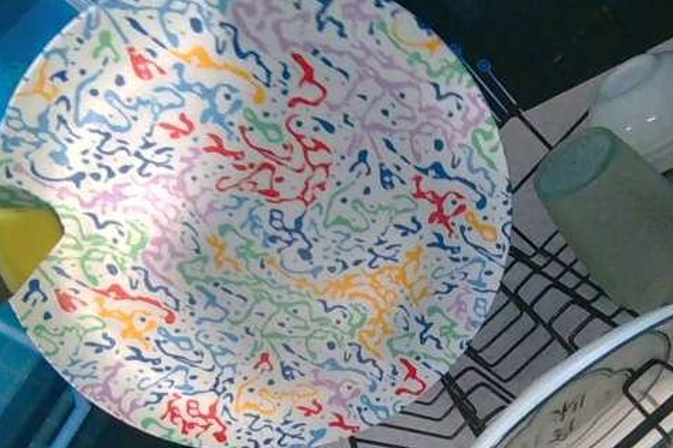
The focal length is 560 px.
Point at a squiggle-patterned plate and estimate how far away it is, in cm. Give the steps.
Location: (267, 160)
Endpoints: (57, 246), (502, 154)
Size in pixels = √((502 - 57)² + (246 - 154)²) = 454 px
Actual size ≈ 21.9 cm
Distance from the camera = focal length · actual size / size in pixels = 560 · 21.9 / 454 = 27.0 cm
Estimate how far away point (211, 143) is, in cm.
25.6
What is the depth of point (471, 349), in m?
0.536
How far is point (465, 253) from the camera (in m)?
0.292
